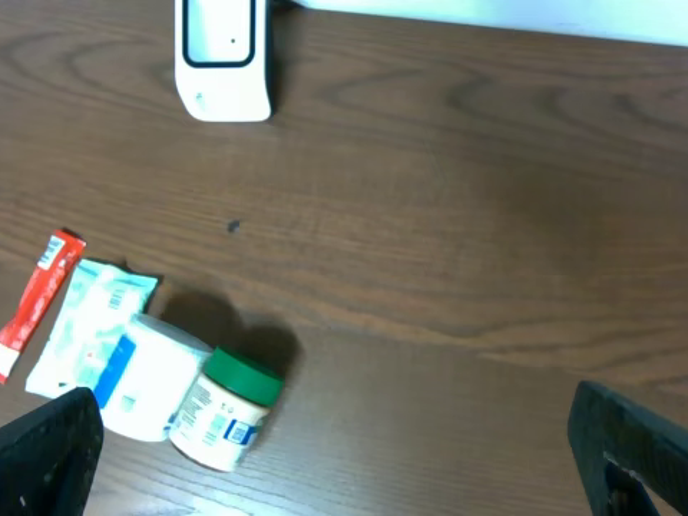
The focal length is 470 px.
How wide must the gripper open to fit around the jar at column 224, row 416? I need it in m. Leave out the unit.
0.066
